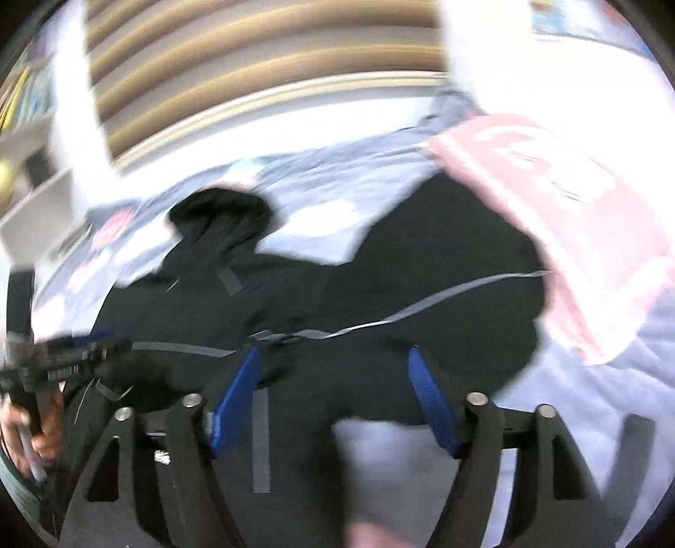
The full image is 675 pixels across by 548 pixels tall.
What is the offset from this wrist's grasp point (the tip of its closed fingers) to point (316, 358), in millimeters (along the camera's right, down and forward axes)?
(-23, 47, 136)

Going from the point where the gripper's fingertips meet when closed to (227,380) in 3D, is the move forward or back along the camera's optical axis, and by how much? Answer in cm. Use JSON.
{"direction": "back", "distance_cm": 4.5}

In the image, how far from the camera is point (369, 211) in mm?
519

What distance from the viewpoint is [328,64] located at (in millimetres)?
627

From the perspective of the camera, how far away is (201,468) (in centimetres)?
4.5

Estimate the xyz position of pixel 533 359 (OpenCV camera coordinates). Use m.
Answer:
(0.228, 0.093, 0.225)

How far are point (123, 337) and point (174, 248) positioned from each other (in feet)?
0.779

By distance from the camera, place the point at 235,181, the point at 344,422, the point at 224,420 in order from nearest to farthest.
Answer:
the point at 224,420
the point at 344,422
the point at 235,181

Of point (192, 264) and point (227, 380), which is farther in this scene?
point (192, 264)

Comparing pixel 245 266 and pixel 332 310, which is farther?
pixel 245 266

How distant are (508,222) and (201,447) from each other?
48.4 centimetres

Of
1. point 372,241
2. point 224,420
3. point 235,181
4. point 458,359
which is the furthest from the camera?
point 235,181

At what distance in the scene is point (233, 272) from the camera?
1.375 feet

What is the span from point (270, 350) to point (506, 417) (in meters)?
0.268

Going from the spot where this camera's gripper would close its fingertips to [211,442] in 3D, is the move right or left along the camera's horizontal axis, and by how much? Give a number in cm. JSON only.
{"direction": "left", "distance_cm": 3.8}

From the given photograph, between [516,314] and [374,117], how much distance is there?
2.684ft

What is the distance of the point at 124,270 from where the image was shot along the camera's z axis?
1.743 ft

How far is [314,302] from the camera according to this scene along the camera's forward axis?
1.104 ft

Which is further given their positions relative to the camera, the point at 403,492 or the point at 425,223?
the point at 425,223

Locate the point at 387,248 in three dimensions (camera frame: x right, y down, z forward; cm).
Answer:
(7.6, -4.8, 38.8)

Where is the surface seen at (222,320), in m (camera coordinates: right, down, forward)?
(-0.166, 0.060, 0.347)

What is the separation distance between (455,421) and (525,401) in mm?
222

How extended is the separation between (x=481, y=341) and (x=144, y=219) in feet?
3.531

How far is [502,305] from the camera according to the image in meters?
0.278

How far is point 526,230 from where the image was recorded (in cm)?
34.1

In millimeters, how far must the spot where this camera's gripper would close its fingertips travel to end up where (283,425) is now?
145

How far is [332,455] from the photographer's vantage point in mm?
196
